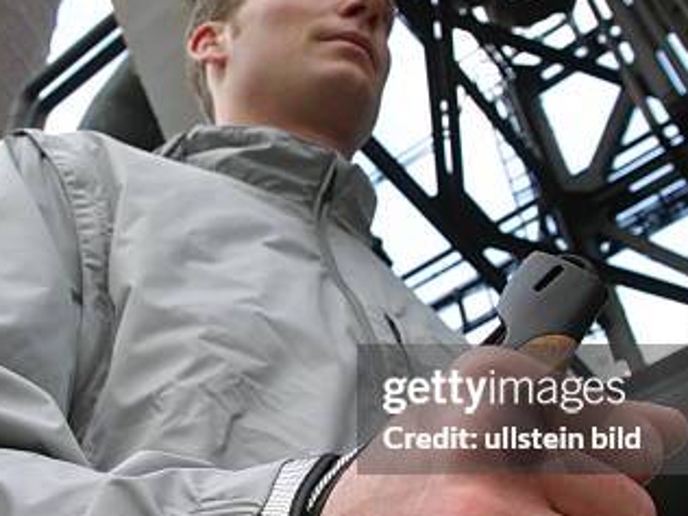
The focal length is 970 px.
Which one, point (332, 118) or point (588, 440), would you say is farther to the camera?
point (332, 118)

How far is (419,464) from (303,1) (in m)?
1.61

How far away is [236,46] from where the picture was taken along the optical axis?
2.21 m

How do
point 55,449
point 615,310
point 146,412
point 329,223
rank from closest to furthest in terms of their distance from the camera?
point 55,449 → point 146,412 → point 329,223 → point 615,310

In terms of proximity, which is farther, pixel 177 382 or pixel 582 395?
pixel 177 382

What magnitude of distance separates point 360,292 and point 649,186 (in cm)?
440

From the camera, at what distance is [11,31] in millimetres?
8281

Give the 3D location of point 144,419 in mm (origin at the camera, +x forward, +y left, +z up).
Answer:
(1276, 267, -216)

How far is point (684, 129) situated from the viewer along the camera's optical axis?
4.72 metres

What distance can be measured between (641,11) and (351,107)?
8.23 ft

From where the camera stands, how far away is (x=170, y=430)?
4.09 ft

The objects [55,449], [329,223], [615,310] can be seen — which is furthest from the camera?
[615,310]

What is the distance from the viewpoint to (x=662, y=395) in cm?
469

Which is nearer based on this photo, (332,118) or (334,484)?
(334,484)

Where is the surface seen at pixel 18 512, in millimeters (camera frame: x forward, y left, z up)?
(912, 316, -248)

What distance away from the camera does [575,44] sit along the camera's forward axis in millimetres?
6131

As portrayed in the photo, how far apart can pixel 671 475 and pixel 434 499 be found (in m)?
4.37

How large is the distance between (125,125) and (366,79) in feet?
12.3

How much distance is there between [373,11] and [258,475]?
1.48 metres

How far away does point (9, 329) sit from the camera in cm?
117

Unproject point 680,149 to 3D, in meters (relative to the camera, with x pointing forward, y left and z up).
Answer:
(4.87, -1.60, 0.52)

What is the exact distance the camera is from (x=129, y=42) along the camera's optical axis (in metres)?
3.96

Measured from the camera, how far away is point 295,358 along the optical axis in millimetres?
1449
